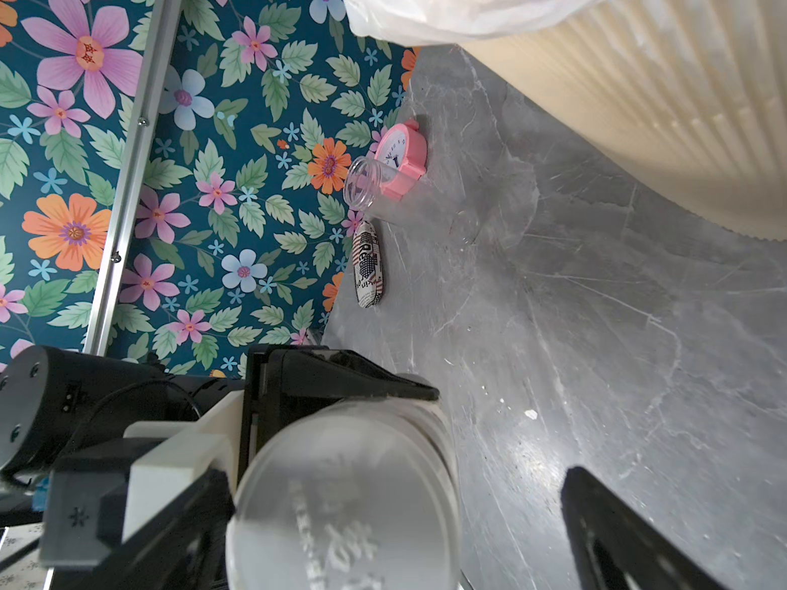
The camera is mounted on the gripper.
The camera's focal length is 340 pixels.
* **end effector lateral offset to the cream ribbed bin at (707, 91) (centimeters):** 9.3 to the right
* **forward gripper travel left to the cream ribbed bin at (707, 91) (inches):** 2.0
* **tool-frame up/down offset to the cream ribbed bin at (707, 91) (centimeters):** 9.3 up
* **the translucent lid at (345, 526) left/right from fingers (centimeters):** 1.1 to the left
